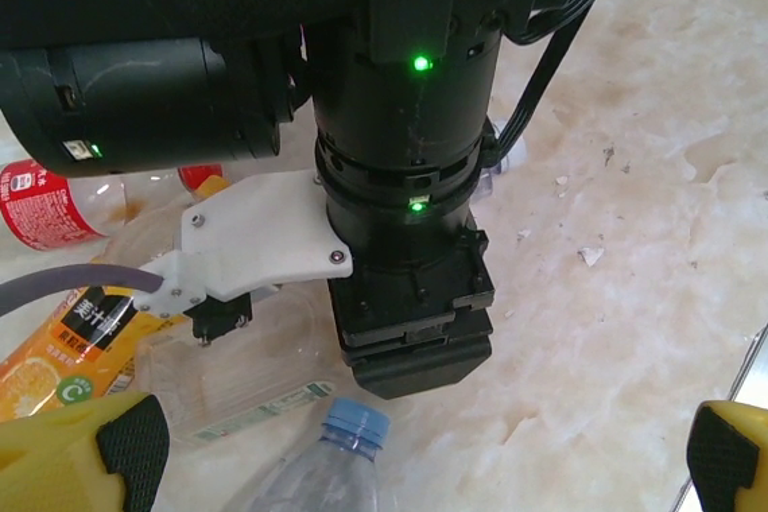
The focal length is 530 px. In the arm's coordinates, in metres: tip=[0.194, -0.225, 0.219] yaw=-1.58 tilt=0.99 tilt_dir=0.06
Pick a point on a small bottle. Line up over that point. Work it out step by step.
Small bottle: pixel (318, 501)
Where the gripper would land: (460, 498)
Gap right in the picture ≈ -0.064 m
Gap up in the picture ≈ -0.005 m
Picture right, in the arm's axes = (cos(yaw), sin(yaw)) = (cos(-1.58), sin(-1.58)) = (-0.009, -1.000)
Picture up, in the arm's axes = (-sin(yaw), cos(yaw)) = (1.000, -0.009)
Move = gap right × picture right + gap up × picture up = -0.064 × (-0.009, -1.000) + (-0.005) × (1.000, -0.009) = (-0.004, 0.064) m
New position = tip + move = (0.194, -0.225) + (-0.004, 0.064) = (0.190, -0.161) m
Distance to move = √((-0.004)² + 0.064²) = 0.064 m
Lined up already (within 0.02 m)? 0.064 ≥ 0.02, so no
